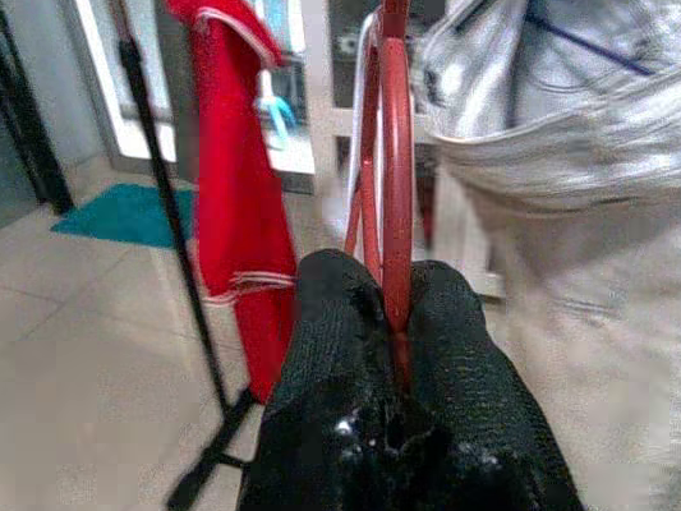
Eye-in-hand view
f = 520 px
Question: quick q: the point at (506, 84) farther from cam than the point at (401, 309)? Format: JSON
Answer: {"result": true}

Question: Which is nearest the camera out of the point at (205, 208) and the point at (648, 198)? Format: JSON
Answer: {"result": "point at (648, 198)"}

Question: What's the camera depth reading for the point at (665, 233) (centimeters)? Format: JSON
Answer: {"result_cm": 40.2}

Question: For this image, is the point at (261, 130) less than 30 centimetres away from the camera? Format: JSON
Answer: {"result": false}

Question: Quick one: depth of the point at (452, 77) (centimeters)? Format: JSON
Answer: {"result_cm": 44.8}

